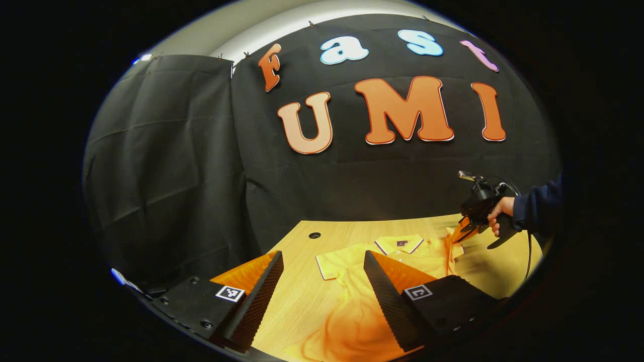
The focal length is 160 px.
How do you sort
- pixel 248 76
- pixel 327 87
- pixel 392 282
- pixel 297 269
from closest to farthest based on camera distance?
1. pixel 392 282
2. pixel 297 269
3. pixel 327 87
4. pixel 248 76

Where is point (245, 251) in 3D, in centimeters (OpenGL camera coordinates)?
(-46.4, -46.2, -83.1)

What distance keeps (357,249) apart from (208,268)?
792 millimetres

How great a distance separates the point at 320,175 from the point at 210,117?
0.76 metres

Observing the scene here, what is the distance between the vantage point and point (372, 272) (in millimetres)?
119

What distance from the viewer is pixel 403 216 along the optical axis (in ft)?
2.31

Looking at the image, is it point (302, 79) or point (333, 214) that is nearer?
point (302, 79)

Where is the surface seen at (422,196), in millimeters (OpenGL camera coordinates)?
(465, -58, -639)

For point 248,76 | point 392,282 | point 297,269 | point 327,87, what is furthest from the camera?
point 248,76

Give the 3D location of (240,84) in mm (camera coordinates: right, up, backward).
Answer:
(-518, 734, -738)

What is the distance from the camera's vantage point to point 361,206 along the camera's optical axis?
76.6 centimetres

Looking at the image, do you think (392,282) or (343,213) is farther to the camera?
(343,213)

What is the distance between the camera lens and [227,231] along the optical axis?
29.65 inches

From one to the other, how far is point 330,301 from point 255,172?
0.83 m

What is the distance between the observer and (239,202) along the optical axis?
846 millimetres

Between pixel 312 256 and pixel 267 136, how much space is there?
709 millimetres

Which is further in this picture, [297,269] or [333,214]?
[333,214]

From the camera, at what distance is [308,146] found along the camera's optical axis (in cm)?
74.9

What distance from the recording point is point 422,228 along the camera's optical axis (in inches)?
22.60

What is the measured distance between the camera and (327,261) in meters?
0.51

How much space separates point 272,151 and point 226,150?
28.9cm

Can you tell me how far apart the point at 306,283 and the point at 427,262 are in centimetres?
39.4

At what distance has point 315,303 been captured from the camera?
32.8cm
